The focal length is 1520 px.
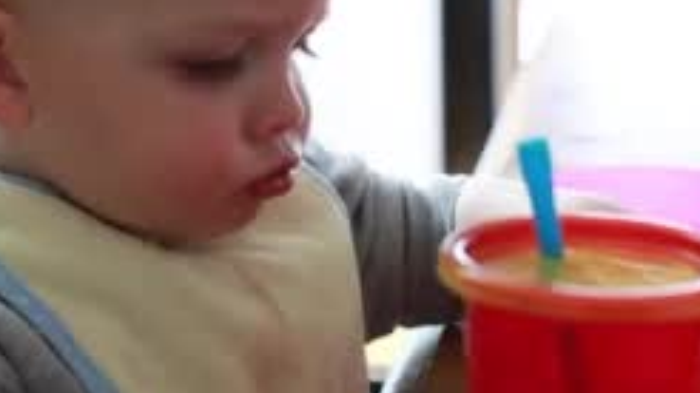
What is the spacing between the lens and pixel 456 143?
3267 mm

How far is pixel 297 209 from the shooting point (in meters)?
0.88

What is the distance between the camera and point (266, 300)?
80 cm

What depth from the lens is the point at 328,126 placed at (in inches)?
99.8

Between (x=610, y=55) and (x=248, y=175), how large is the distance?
1017 mm

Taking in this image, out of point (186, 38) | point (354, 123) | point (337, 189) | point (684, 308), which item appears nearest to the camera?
point (684, 308)

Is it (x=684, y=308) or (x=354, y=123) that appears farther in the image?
(x=354, y=123)

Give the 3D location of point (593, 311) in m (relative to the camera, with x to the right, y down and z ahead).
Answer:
(0.08, 0.04, 0.49)

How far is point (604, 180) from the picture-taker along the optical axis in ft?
3.40

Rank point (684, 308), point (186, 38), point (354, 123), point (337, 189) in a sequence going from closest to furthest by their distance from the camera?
point (684, 308) < point (186, 38) < point (337, 189) < point (354, 123)

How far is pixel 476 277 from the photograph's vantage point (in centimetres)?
51

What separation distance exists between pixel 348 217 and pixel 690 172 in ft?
0.80

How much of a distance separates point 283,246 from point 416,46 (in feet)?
7.67

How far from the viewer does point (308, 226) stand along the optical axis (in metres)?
0.87

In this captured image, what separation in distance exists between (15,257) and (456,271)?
0.81 ft

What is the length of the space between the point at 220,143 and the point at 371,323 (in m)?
0.25

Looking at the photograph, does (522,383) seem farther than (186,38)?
No

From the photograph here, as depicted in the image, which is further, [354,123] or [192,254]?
[354,123]

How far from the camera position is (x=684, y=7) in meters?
2.02

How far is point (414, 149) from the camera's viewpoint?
10.1ft

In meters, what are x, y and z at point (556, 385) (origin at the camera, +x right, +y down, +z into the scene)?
(0.07, 0.06, 0.52)

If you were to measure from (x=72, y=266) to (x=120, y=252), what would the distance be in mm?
35

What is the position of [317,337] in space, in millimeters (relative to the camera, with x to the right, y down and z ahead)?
(-17, 75, 815)
